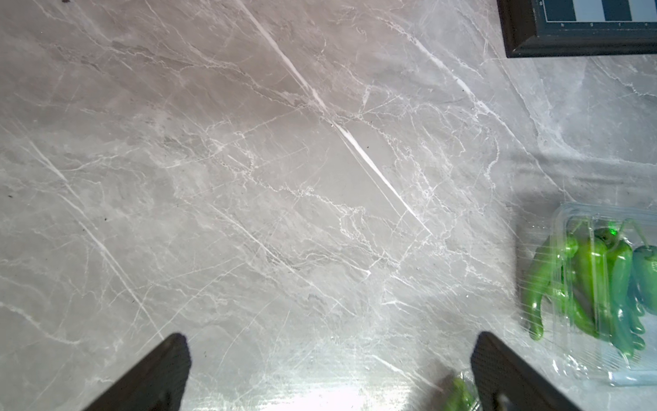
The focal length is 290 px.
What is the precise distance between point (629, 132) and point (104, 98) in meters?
0.536

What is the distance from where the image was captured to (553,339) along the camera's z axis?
299 millimetres

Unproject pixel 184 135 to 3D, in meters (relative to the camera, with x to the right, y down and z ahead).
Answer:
(-0.121, -0.056, 0.246)

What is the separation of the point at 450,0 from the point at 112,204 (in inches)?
14.43

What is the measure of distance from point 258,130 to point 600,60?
1.300 feet

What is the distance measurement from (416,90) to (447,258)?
0.509ft

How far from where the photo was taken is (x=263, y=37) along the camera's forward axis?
0.259 meters

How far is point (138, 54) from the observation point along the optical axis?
0.793 ft

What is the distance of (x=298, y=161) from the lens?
0.856ft

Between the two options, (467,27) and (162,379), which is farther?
(467,27)

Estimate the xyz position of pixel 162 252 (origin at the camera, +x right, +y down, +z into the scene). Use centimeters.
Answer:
(-13.2, 3.4, 24.0)

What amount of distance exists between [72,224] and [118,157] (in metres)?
0.057

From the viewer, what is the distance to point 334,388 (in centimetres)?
25.9

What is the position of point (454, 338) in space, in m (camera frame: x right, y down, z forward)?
(0.117, 0.115, 0.280)

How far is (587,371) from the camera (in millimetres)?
302

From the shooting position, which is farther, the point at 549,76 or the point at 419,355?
the point at 549,76

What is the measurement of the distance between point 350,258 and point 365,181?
0.220ft

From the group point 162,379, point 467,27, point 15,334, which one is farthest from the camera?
point 467,27

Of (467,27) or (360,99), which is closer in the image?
(360,99)

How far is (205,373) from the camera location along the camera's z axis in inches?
9.56

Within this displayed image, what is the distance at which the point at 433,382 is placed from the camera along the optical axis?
0.275 meters

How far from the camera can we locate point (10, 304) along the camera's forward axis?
22.3cm

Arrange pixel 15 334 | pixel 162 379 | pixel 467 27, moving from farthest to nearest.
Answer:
pixel 467 27, pixel 15 334, pixel 162 379
